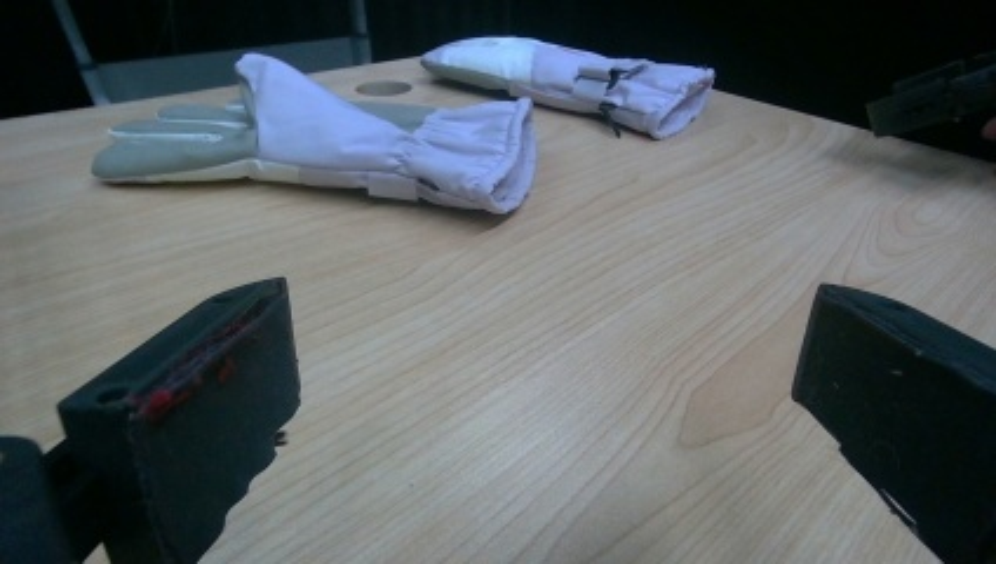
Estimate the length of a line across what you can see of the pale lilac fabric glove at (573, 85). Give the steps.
Real size ≈ 24.5 cm
Edge pixels: (421, 59), (703, 107)
Size in pixels = √((703 - 421)² + (107 - 59)²) = 286 px
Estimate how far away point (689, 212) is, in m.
0.280
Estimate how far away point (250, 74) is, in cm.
29.8
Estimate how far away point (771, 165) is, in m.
0.332
